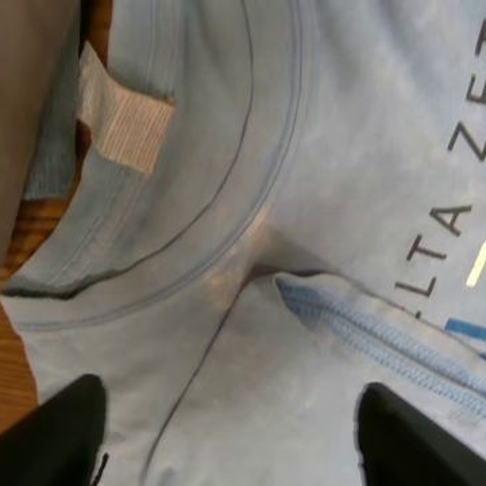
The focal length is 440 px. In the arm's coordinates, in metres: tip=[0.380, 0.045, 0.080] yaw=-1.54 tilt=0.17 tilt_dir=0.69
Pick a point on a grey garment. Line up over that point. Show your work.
Grey garment: pixel (343, 159)
Going straight down, the gripper lands at: (255, 262)
Error right in the picture ≈ 0.031 m
Error up in the picture ≈ 0.042 m
Picture right, in the arm's axes = (cos(yaw), sin(yaw)) = (cos(-1.54), sin(-1.54)) = (0.031, -1.000)
Picture up, in the arm's axes = (-sin(yaw), cos(yaw)) = (1.000, 0.031)
Move = error right × picture right + error up × picture up = 0.031 × (0.031, -1.000) + 0.042 × (1.000, 0.031) = (0.043, -0.030) m
Target = tip + move = (0.380, 0.045) + (0.043, -0.030) = (0.423, 0.015) m
Length of the move = √(0.043² + (-0.030)²) = 0.052 m
Lined up before the move (within 0.02 m)? 0.052 ≥ 0.02, so no
